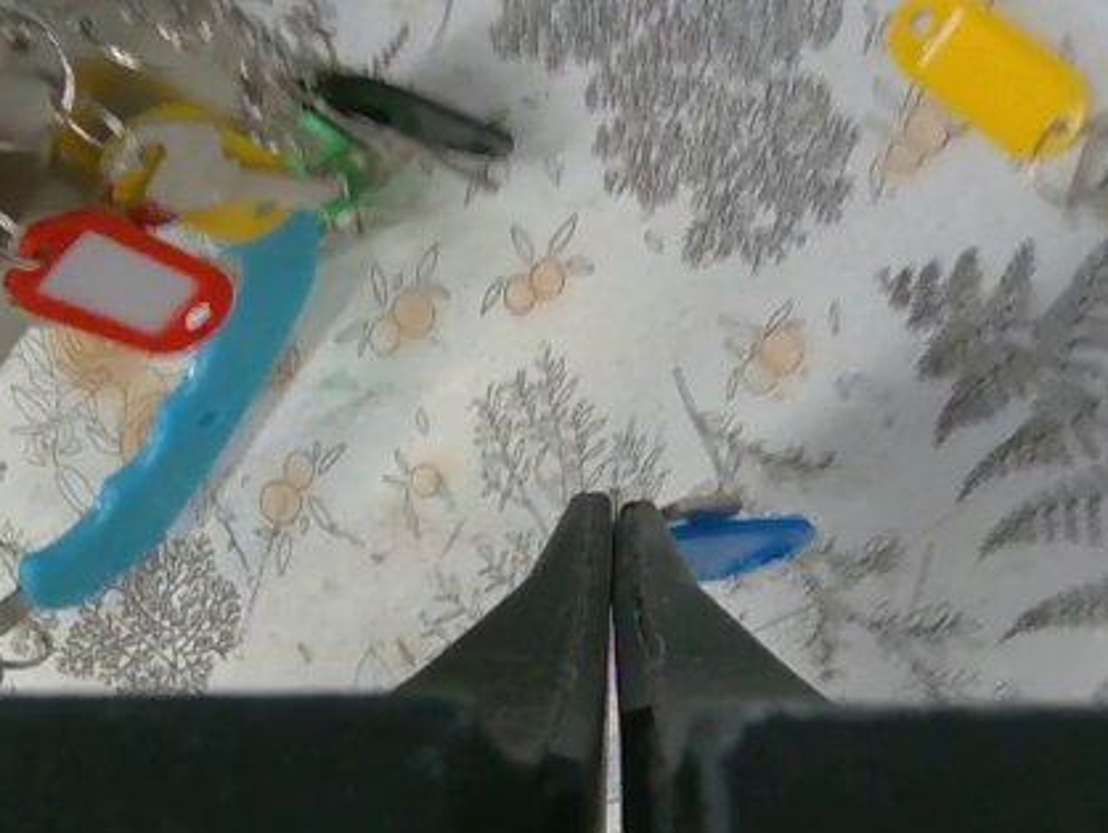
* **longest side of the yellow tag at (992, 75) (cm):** 5
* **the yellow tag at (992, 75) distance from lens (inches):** 9
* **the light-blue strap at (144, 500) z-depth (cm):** 24
